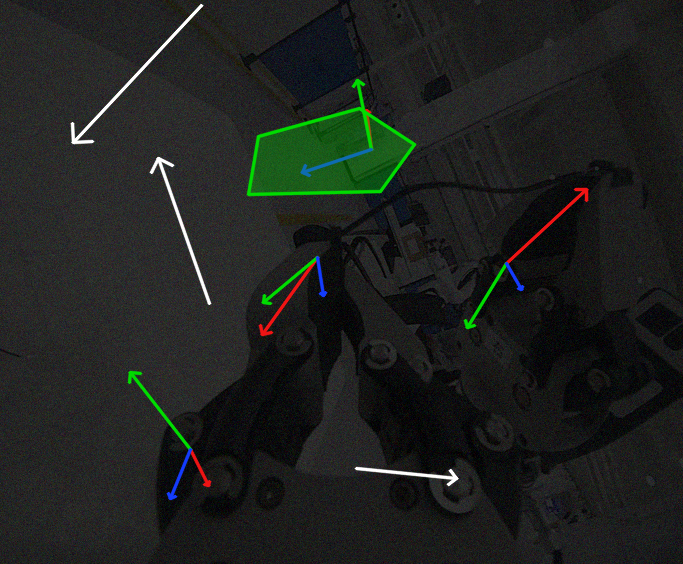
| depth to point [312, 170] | 12.9ft. |
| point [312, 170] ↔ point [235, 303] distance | 12.4ft. |
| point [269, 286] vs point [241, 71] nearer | Point [269, 286]. |
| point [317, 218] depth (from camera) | 11.2ft. |
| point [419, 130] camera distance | 13.6ft. |
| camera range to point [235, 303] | 1.4ft. |
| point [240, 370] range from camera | 1.2ft. |
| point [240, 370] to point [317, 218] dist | 10.3ft. |
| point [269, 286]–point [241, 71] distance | 11.2ft. |
